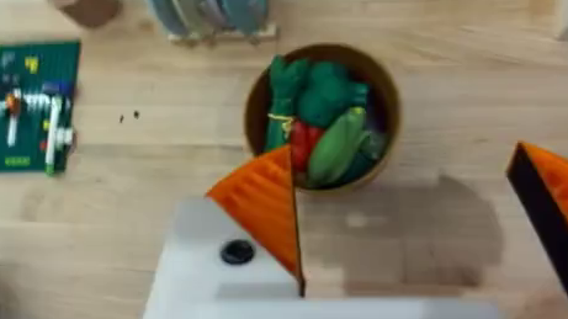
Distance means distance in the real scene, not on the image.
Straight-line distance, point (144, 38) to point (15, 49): 17 cm.
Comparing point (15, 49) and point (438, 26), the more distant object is point (15, 49).
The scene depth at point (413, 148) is 46 cm.
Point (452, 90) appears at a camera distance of 47 cm.
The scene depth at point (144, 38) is 55 cm.
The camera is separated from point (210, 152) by 51 cm.
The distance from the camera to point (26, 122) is 55 cm.
